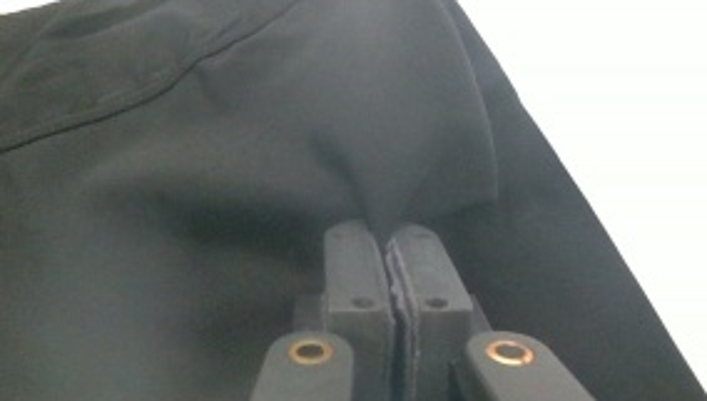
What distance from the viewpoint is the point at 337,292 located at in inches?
3.21

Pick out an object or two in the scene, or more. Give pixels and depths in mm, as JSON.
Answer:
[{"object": "cloth", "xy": [150, 242], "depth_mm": 141}]

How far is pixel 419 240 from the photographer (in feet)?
0.334

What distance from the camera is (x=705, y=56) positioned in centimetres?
17.6

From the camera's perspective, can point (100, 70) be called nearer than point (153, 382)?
No

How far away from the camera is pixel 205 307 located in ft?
0.421

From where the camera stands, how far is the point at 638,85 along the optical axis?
172mm

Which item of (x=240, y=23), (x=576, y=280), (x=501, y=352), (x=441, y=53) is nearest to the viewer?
(x=501, y=352)

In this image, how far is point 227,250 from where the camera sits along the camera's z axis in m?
0.138

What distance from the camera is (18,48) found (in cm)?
19.7

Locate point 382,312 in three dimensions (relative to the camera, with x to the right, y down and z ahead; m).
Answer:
(0.004, 0.016, 0.077)

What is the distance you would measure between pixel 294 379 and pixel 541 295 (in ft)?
0.225

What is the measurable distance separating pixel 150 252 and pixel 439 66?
3.52 inches

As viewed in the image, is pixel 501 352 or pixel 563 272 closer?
pixel 501 352

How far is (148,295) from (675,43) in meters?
0.178

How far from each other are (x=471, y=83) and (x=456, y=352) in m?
0.079

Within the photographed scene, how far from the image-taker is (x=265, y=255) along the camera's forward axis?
0.450ft

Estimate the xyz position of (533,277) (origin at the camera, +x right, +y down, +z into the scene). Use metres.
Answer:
(0.038, 0.017, 0.117)
